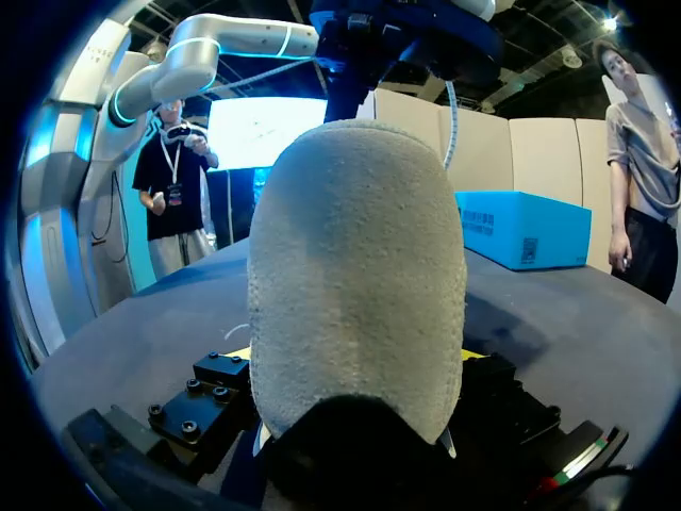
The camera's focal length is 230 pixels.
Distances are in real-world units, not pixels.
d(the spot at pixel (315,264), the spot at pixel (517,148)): 255 cm
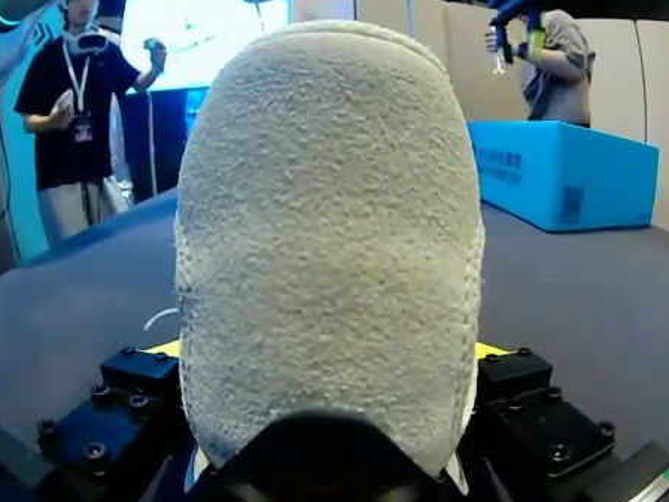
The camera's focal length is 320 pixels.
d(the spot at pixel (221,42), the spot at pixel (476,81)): 163 cm
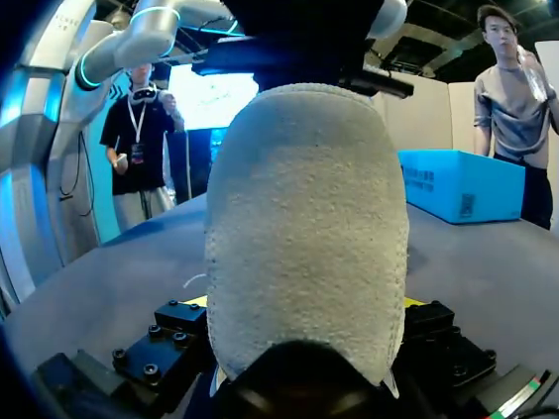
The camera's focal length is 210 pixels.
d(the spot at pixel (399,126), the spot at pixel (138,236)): 216 cm
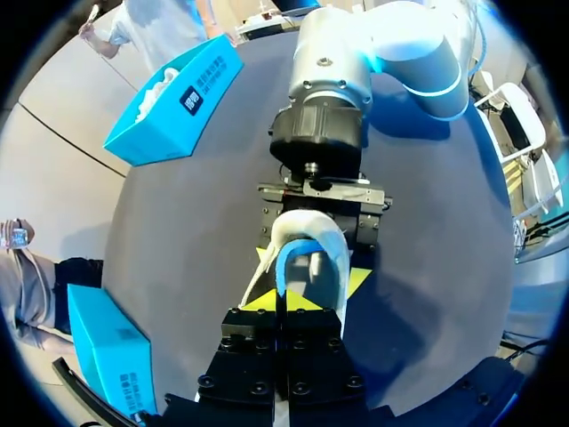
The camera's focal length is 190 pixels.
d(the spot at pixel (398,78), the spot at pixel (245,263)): 32 cm
